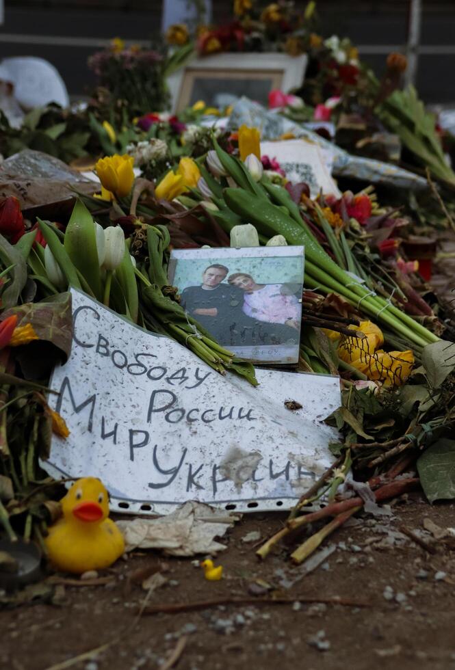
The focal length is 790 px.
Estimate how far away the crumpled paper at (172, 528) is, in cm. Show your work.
Edges: (120, 528), (239, 517)
Physical span ≈ 28.0 cm
Span in the image = √((239 − 120)² + (528 − 517)²) = 120 px
Distance from the camera = focal length × physical span / span in the image = 790 × 28.0 / 120 = 184.3 cm
